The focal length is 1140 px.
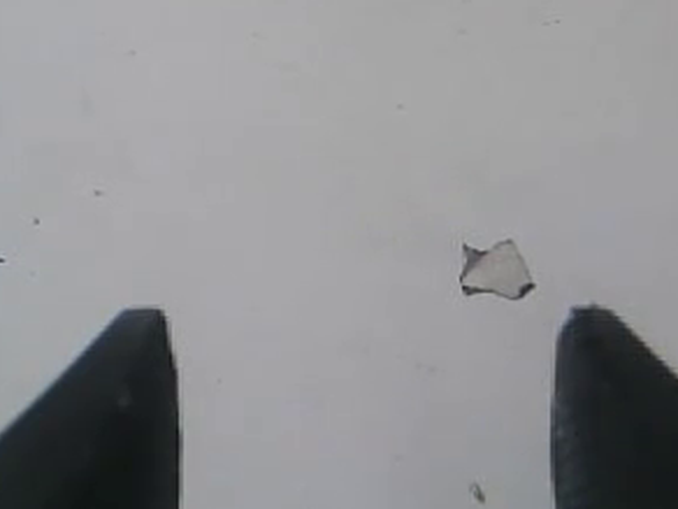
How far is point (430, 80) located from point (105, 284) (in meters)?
0.142

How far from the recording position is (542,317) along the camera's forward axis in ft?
1.093

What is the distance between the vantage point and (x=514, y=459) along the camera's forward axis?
0.301 meters

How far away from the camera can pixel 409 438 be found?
11.94 inches

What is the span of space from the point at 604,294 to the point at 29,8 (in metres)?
0.239

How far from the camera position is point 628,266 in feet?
1.140

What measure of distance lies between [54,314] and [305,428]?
0.261ft

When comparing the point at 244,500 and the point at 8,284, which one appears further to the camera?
the point at 8,284

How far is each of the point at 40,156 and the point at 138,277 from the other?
0.065 meters

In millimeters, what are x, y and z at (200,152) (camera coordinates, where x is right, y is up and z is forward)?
(-46, 34, 376)

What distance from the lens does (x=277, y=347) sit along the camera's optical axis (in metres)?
0.322

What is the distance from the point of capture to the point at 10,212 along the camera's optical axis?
35.5 cm

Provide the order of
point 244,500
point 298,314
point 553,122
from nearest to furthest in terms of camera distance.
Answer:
1. point 244,500
2. point 298,314
3. point 553,122

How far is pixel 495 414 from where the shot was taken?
0.310 meters

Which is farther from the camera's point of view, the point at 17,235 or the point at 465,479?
the point at 17,235

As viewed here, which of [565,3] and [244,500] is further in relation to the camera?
[565,3]

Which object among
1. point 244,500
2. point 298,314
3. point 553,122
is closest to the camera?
point 244,500

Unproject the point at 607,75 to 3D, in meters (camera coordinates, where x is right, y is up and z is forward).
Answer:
(0.098, 0.065, 0.412)

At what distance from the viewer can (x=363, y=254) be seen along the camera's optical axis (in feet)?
1.139

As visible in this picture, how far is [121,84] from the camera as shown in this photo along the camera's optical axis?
39.9cm

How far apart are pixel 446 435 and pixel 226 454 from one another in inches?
2.22

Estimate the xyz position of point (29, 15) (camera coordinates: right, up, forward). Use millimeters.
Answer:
(-117, 90, 425)

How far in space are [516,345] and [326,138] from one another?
101 millimetres
